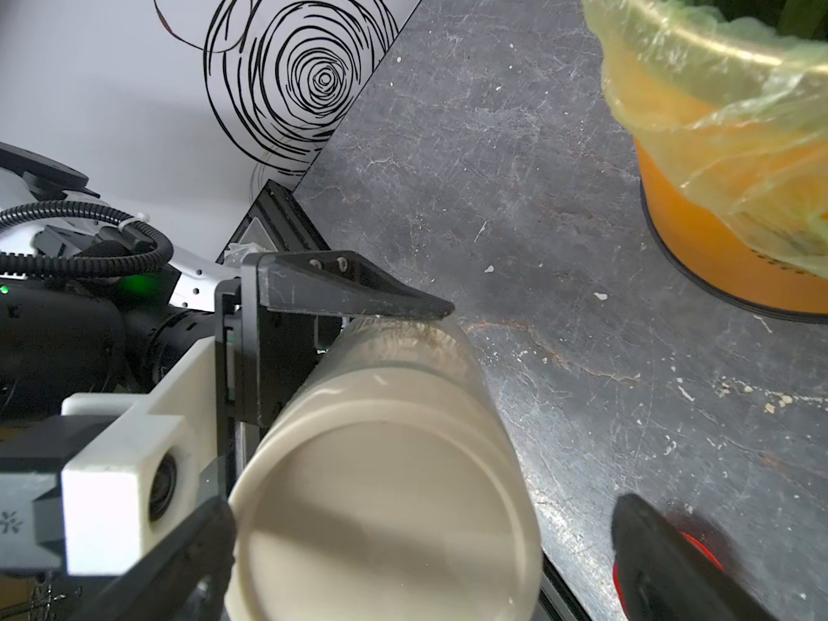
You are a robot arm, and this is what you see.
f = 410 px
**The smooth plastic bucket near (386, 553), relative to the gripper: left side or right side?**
Left

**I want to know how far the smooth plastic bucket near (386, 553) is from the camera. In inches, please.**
3.9 inches

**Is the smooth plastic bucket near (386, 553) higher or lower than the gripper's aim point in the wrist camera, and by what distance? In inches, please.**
0.5 inches down

